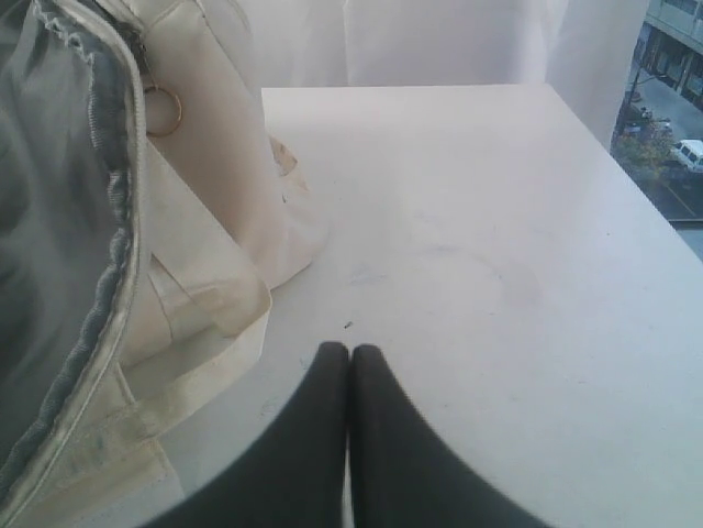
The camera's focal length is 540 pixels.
**Question:** what depth is the duffel bag at <188, 276> at
Give it in cm. Digits only.
**Answer:** 29

**Question:** distance camera the spot at <471, 435>
Give it in cm. Digits only.
**Answer:** 28

**Question:** Tell me the depth offset from the spot at <317, 484> to the spot at <676, 306>. Give it in cm. Digits only.
**Answer:** 28

